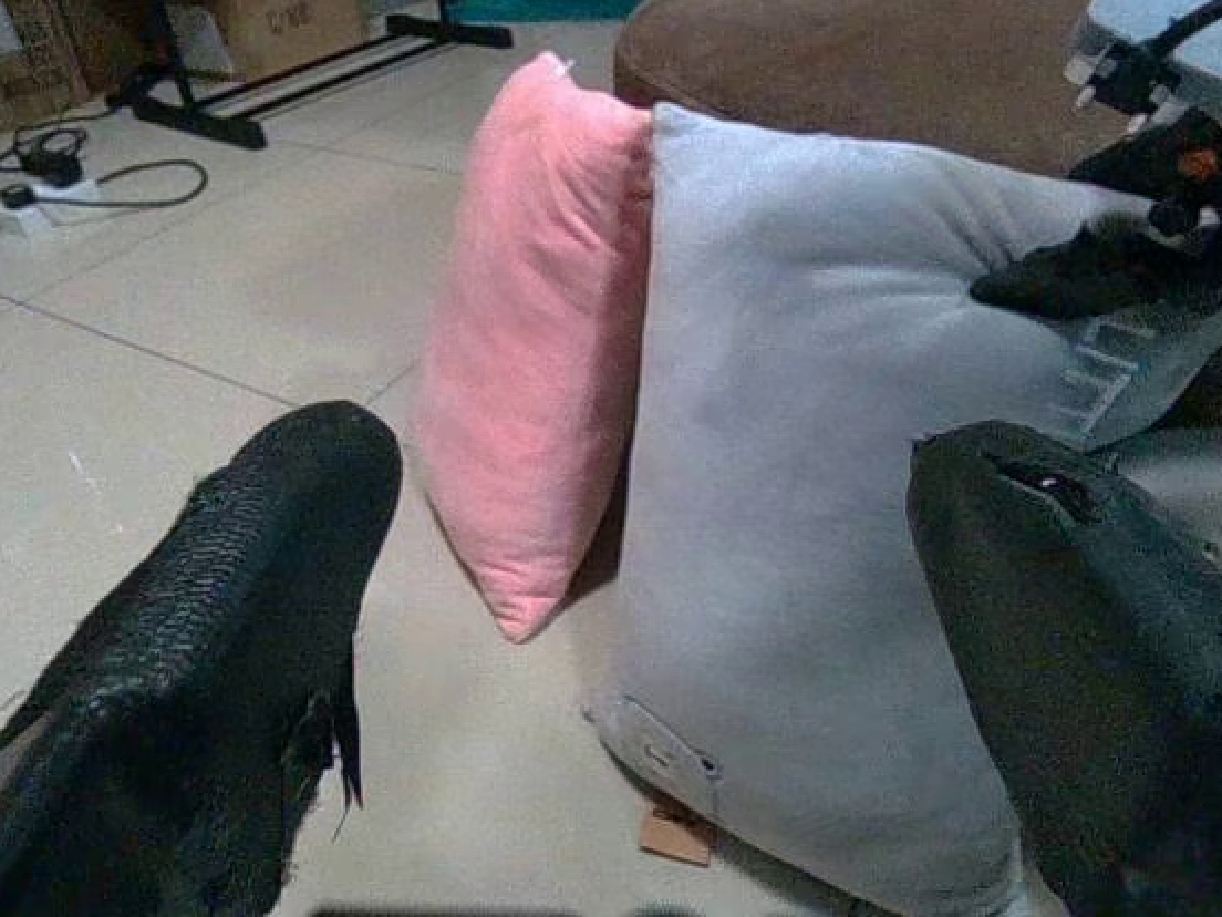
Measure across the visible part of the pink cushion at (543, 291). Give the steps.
Physical span ≈ 39.0 cm
Endpoints: (491, 608), (577, 90)
Span in the image = √((577 - 491)² + (608 - 90)²) = 525 px
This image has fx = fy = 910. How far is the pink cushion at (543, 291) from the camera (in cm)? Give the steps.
Distance from the camera = focal length × physical span / span in the image = 910 × 39.0 / 525 = 67.6 cm
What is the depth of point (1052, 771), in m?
0.077
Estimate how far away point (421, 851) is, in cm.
56.4
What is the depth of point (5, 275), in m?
1.236
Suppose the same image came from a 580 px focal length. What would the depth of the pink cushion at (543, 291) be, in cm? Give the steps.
Distance from the camera = focal length × physical span / span in the image = 580 × 39.0 / 525 = 43.1 cm
